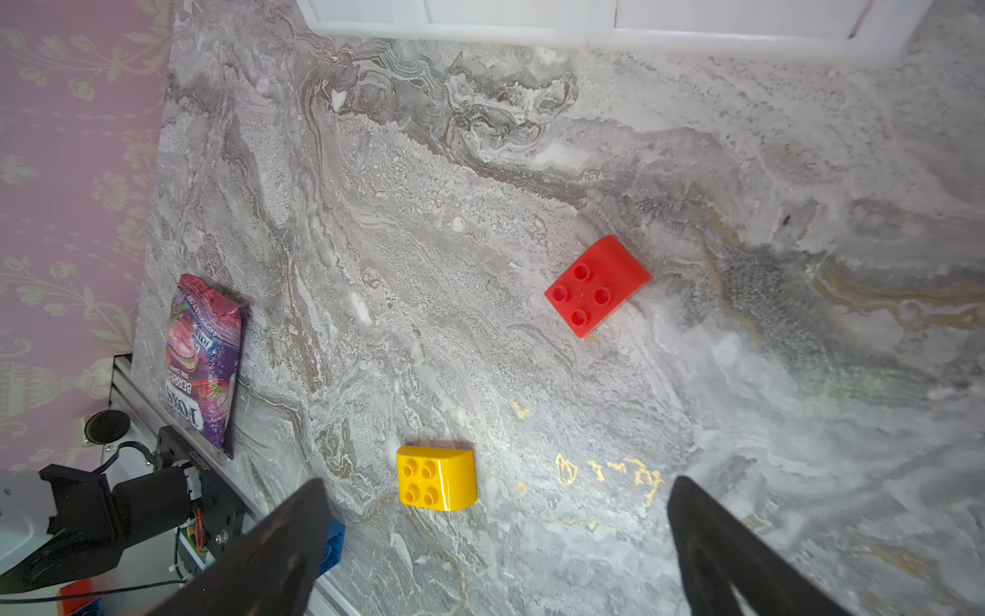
Would denying that the yellow brick at (436, 478) is to the left of the red brick at (596, 285) be a mistake? -> yes
Suppose the picture is reflected across a vertical line. Would the red brick at (596, 285) then sit to the right or left of the yellow brick at (436, 478)? -> left
